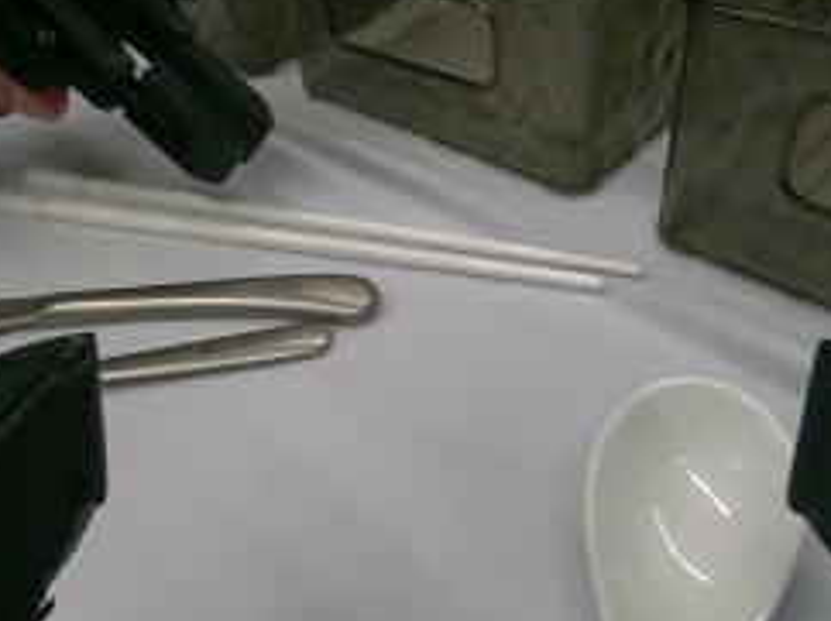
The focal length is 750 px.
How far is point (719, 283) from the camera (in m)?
0.216
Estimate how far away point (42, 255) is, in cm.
27.8
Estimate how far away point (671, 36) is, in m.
0.247
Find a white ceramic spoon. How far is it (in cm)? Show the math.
Position in the image: (691, 540)
Edge pixels: (588, 547), (798, 547)
Span in the image = 798 - 588 = 210 px
Actual span ~ 3.9 cm
Depth = focal length * actual span / span in the image = 750 * 3.9 / 210 = 13.9 cm
